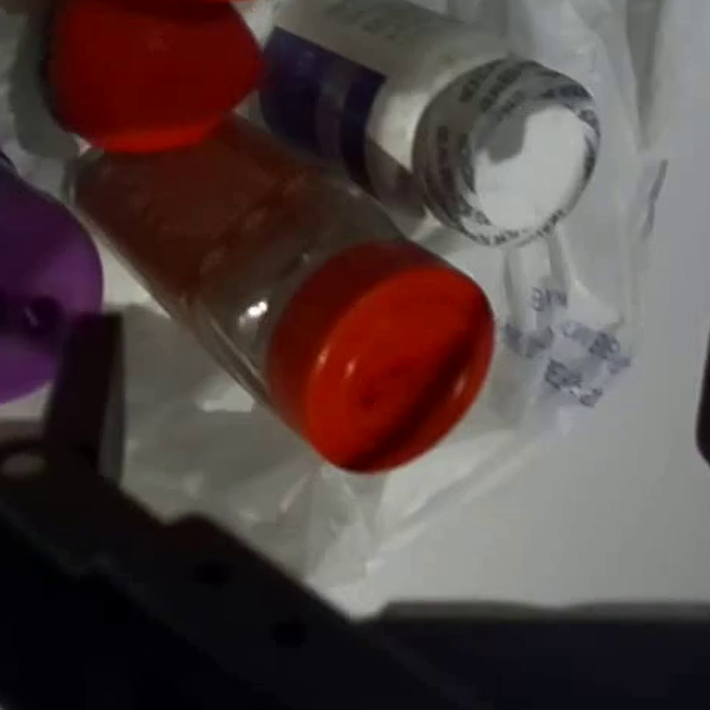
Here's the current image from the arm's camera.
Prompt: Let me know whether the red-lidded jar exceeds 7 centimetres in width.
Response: No.

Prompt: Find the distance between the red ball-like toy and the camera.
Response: 23.1 centimetres.

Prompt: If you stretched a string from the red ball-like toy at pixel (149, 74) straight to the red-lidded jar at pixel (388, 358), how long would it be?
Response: 7.6 centimetres.

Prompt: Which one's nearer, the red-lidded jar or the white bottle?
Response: The red-lidded jar.

